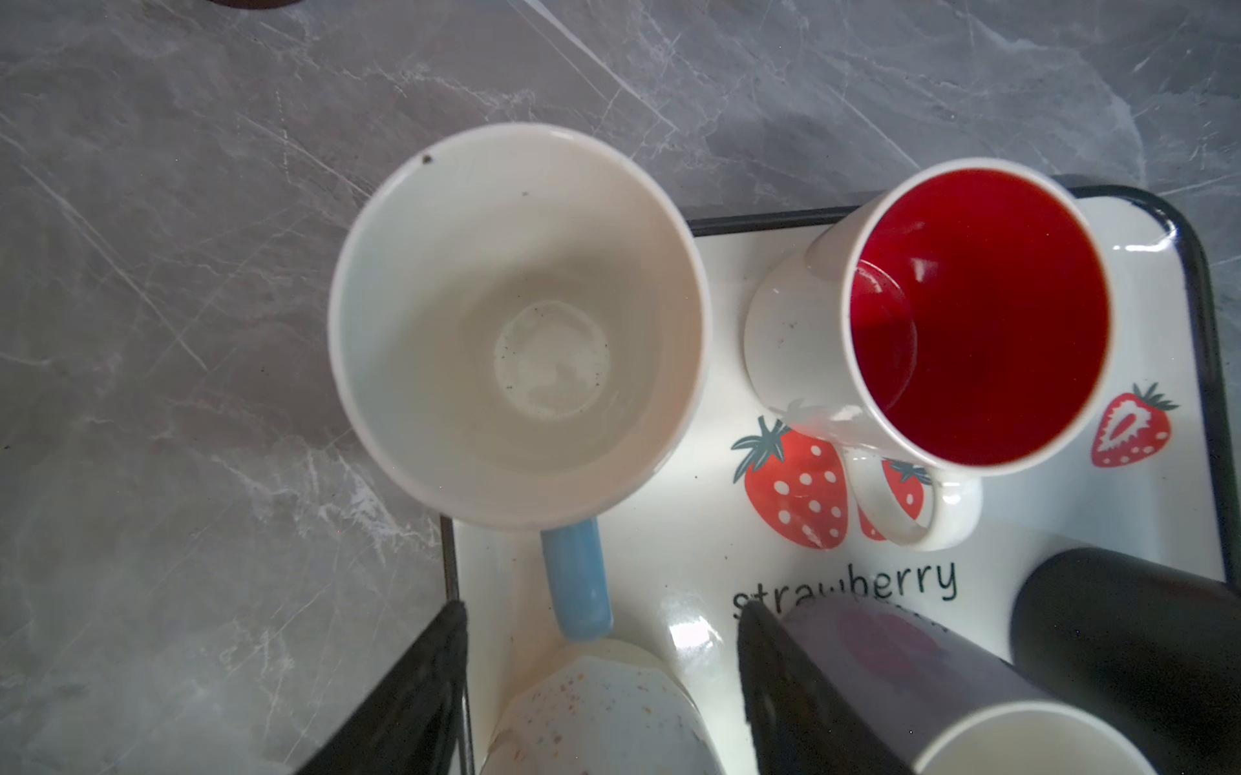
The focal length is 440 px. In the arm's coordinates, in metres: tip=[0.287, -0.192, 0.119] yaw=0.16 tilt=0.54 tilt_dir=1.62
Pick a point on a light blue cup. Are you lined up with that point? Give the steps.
Light blue cup: at (518, 321)
Spot straight below the gripper: (598, 608)
Gap right in the image ≈ -0.030 m
Gap up in the image ≈ 0.083 m
Image right, in the arm's axes = (cos(yaw), sin(yaw)) = (cos(0.16), sin(0.16)) = (0.987, 0.159)
Image up, in the arm's axes = (-sin(yaw), cos(yaw)) = (-0.159, 0.987)
Move = gap right * image right + gap up * image up = -0.030 * (0.987, 0.159) + 0.083 * (-0.159, 0.987) = (-0.043, 0.077) m
New position = tip + move = (0.287, -0.192) + (-0.043, 0.077) = (0.244, -0.115) m
Distance to move = sqrt((-0.043)^2 + 0.077^2) = 0.088 m
Lined up (within 0.02 m)? 0.088 >= 0.02, so no
